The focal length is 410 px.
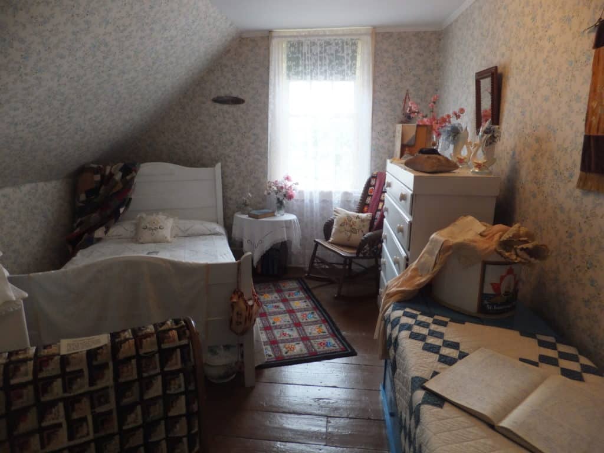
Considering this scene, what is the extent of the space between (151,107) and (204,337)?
2.45 metres

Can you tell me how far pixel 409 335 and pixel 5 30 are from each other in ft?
6.70

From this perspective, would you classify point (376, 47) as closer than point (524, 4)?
No

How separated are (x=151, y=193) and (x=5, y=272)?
2668 mm

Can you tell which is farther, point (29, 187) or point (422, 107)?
point (422, 107)

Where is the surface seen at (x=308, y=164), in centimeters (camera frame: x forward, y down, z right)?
(426, -64, 6)

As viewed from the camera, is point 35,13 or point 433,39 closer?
point 35,13

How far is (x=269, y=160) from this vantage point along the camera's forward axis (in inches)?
167

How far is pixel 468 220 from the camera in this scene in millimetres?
1840

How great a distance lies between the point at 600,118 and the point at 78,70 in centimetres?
253

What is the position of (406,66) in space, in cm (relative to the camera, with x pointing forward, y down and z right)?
(397, -154, 101)

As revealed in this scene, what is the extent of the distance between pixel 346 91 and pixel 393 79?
467 millimetres

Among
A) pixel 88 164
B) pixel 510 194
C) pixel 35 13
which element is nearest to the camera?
pixel 35 13

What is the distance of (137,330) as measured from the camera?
3.39 ft

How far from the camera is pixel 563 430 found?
987 millimetres

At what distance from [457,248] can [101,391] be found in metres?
1.32

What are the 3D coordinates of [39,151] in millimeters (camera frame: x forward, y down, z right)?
(2785, -510, -1780)

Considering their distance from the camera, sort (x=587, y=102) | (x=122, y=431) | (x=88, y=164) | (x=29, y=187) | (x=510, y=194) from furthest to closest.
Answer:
(x=88, y=164), (x=29, y=187), (x=510, y=194), (x=587, y=102), (x=122, y=431)

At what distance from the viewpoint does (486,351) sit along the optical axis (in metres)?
1.37

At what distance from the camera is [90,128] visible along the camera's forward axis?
3.13 metres

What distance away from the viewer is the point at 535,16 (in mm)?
1901

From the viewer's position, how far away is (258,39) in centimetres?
408

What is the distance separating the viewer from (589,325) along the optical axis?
4.72 feet
